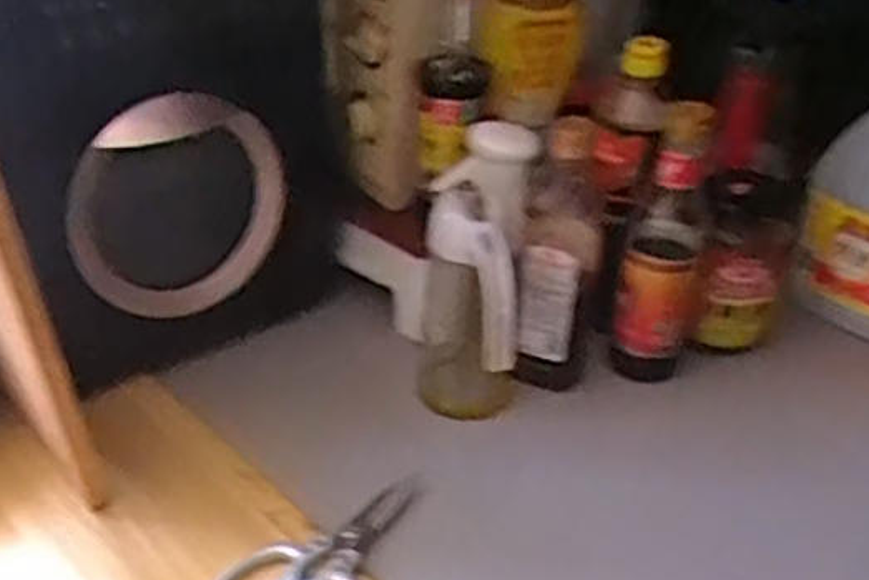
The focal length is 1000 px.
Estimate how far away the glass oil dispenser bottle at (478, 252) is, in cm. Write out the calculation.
Edge pixels: (492, 119), (457, 419)
Real span: about 25.9 cm
Apparent span = sqrt((492 - 457)^2 + (419 - 119)^2) = 302 px
Distance = focal length * real span / apparent span = 1000 * 25.9 / 302 = 85.8 cm
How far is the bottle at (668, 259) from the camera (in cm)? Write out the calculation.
Edge pixels: (693, 101), (641, 381)
Real span: about 24.6 cm
Apparent span = sqrt((693 - 641)^2 + (381 - 101)^2) = 285 px
Distance = focal length * real span / apparent span = 1000 * 24.6 / 285 = 86.3 cm
